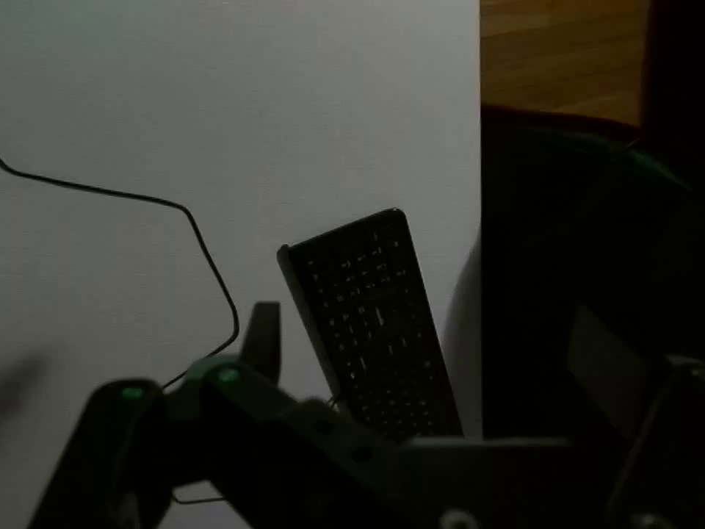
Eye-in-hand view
I'm checking: the keyboard @ x=372, y=317 further than 0.9 m from the camera?
nope
Let me know the depth of pixel x=279, y=178. Tell me briefly.
It's roughly 0.567 m from the lens.
What's the depth to pixel x=327, y=159? Tell me briefly.
About 0.570 m from the camera.
Looking at this photo, what's the depth of pixel x=9, y=150? Tell me briefly.
Pixel x=9, y=150 sits about 0.494 m away.
Is pixel x=11, y=64 less than 0.2 m from the camera?
nope
Give an estimate of the distance between pixel x=9, y=150 and the keyboard @ x=372, y=317. Tell me briefly.
0.419 m or so.
dist pixel x=327, y=159 to pixel x=279, y=178? Tell me briefly.
Straight line: 0.055 m.
